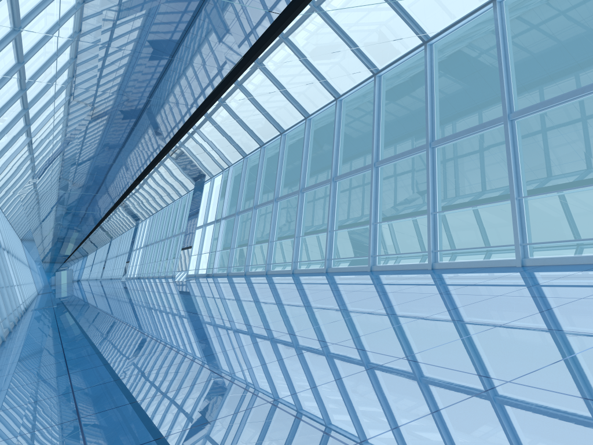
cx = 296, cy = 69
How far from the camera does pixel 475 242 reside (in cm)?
4494

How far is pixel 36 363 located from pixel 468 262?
20.9 ft

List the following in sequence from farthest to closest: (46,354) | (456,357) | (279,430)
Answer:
1. (46,354)
2. (456,357)
3. (279,430)

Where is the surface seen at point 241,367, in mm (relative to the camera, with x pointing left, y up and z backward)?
(442, -2404, -3958)

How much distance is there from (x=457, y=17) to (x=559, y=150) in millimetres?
49957

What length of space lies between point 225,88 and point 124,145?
4.71 m

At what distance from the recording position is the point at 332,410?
266cm

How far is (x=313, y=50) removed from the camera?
8177mm

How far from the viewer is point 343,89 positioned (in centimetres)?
1291

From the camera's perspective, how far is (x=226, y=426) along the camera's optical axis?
270 cm

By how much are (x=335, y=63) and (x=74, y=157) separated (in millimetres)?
8248

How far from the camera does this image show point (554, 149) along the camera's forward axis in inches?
2038

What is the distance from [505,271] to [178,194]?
2381cm

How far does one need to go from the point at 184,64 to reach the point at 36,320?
32.4 ft

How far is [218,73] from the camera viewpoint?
26.0 ft

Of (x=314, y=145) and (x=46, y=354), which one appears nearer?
(x=46, y=354)

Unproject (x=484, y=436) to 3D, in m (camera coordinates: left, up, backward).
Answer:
(-0.79, -1.54, -2.06)

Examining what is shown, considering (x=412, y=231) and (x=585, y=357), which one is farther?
(x=412, y=231)

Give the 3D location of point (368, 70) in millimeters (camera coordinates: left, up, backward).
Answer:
(-1699, -18, -11556)

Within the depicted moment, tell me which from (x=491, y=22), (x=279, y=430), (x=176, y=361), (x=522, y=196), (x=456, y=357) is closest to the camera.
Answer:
(x=279, y=430)

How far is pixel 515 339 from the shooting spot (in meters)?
3.41

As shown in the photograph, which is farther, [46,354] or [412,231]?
[412,231]

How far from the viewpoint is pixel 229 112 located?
1069cm
